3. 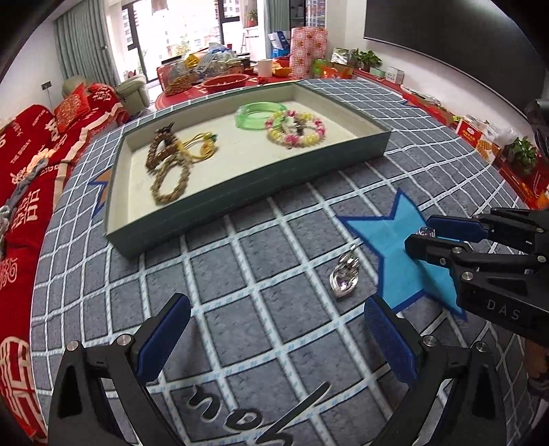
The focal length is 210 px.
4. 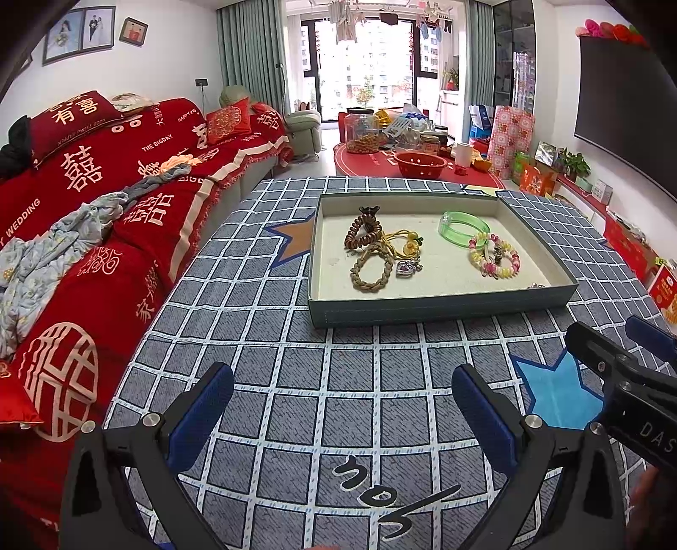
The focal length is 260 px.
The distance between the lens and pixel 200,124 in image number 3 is 0.27 m.
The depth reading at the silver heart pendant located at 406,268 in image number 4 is 0.27 m.
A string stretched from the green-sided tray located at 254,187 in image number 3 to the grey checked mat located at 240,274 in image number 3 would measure 0.07 m.
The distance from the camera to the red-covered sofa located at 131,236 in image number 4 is 0.65 m.
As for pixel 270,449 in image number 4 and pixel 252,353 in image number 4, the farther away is pixel 252,353 in image number 4.
